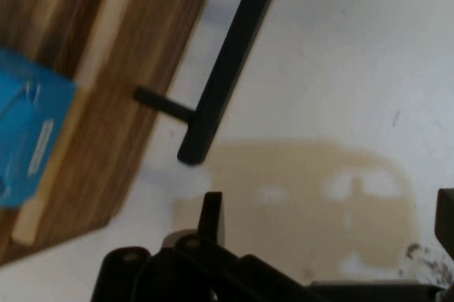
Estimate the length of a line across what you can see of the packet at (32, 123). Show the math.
True size ~ 6.3 cm
Edge pixels: (32, 62), (32, 198)
Apparent size = 198 - 62 = 136 px
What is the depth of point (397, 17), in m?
0.33
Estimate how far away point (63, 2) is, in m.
0.24
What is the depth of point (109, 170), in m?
0.31
